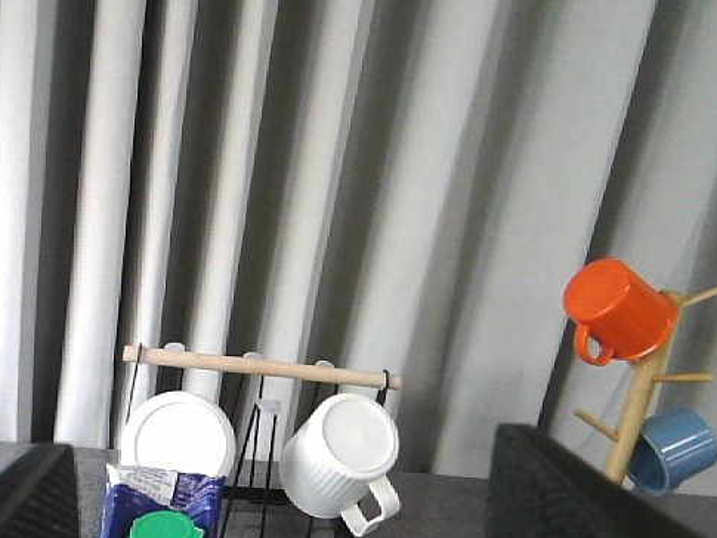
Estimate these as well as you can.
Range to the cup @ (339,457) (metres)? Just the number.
0.586
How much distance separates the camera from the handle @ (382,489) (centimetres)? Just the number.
58.9
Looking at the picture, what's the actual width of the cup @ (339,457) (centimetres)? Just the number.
10.3
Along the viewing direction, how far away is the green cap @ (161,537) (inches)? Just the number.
13.7
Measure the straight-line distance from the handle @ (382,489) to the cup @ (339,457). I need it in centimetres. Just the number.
4.4
